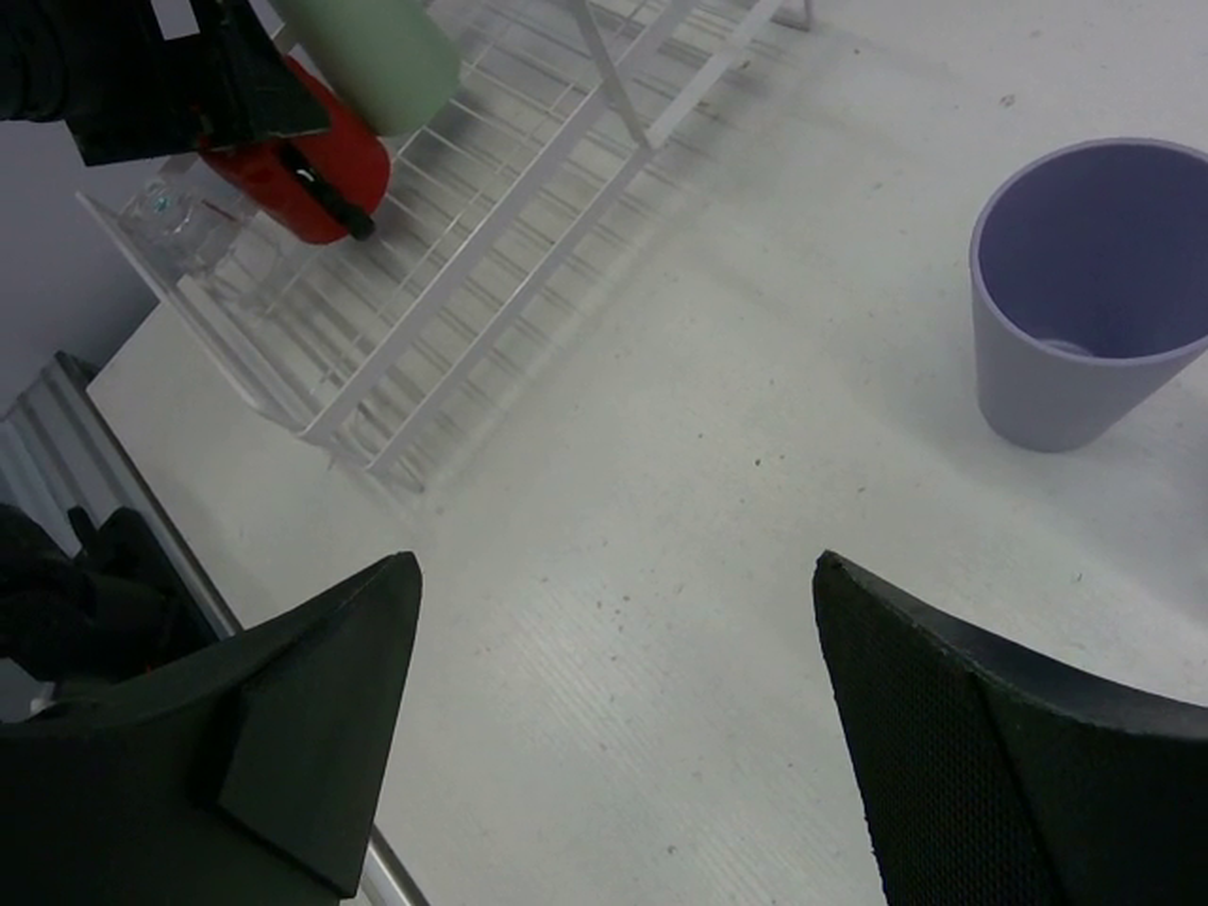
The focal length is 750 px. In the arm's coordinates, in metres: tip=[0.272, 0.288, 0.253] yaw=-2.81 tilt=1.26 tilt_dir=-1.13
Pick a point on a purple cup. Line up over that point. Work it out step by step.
Purple cup: pixel (1095, 302)
Where the gripper would land: (786, 666)
Gap right in the picture ≈ 0.153 m
Gap up in the picture ≈ 0.144 m
Picture right, in the arm's axes = (cos(yaw), sin(yaw)) = (cos(-2.81), sin(-2.81)) = (-0.946, -0.326)
Picture up, in the arm's axes = (-sin(yaw), cos(yaw)) = (0.326, -0.946)
Move = gap right * picture right + gap up * picture up = 0.153 * (-0.946, -0.326) + 0.144 * (0.326, -0.946) = (-0.098, -0.186) m
Target = tip + move = (0.272, 0.288) + (-0.098, -0.186) = (0.174, 0.102) m
Distance to move = sqrt((-0.098)^2 + (-0.186)^2) = 0.210 m
Lined up before the move (within 0.02 m)? 0.210 >= 0.02, so no
